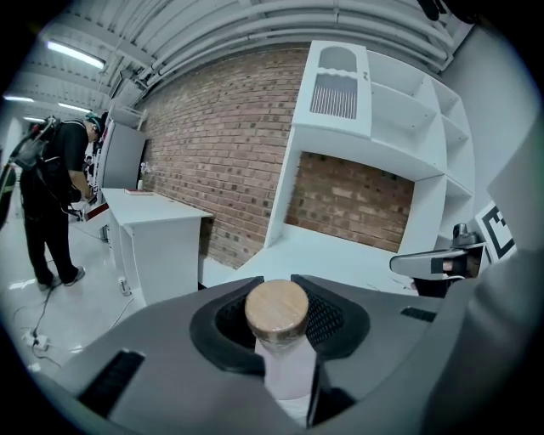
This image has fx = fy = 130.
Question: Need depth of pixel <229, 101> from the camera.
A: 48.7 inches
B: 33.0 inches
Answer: B: 33.0 inches

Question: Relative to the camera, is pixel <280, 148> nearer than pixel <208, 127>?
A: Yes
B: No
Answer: A: Yes

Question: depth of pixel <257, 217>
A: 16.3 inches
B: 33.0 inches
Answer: B: 33.0 inches

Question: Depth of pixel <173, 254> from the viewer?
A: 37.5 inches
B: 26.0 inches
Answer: B: 26.0 inches

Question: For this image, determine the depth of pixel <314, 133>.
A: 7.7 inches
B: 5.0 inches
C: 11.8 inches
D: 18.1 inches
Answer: D: 18.1 inches

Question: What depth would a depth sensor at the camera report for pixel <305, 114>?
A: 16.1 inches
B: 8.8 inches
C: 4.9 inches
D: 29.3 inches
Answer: A: 16.1 inches

